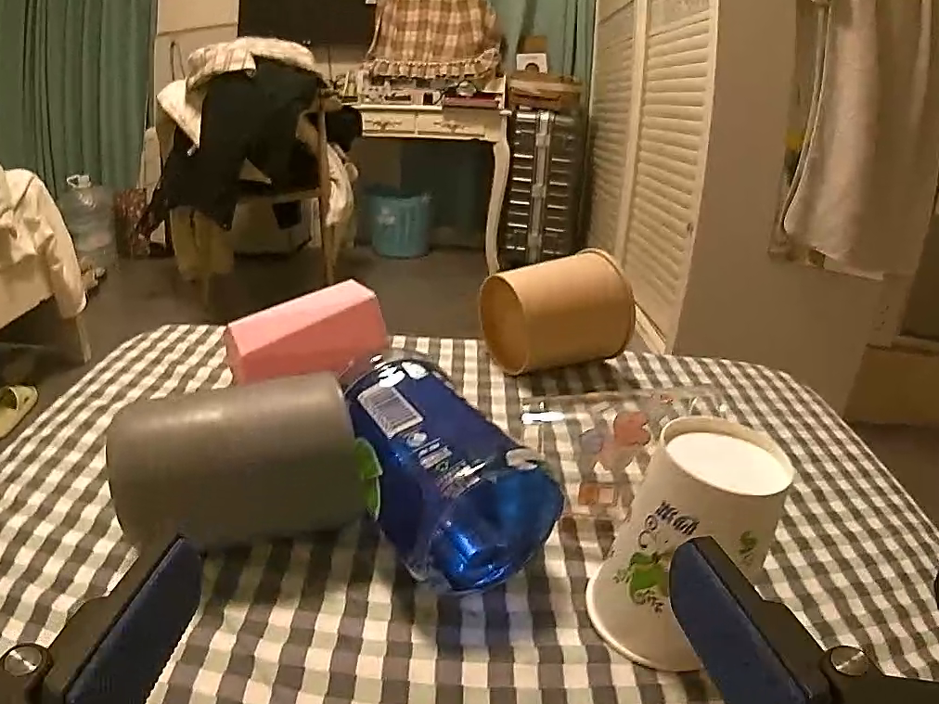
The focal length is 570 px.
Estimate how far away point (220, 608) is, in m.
0.20
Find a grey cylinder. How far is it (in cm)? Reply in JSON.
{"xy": [230, 464], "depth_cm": 21.1}
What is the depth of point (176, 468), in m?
0.20
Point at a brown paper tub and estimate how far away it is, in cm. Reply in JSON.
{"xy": [571, 309], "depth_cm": 38.0}
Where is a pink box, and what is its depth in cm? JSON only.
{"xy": [323, 330], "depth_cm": 35.2}
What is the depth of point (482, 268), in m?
2.46
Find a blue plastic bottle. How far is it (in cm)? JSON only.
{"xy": [462, 502], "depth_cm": 19.4}
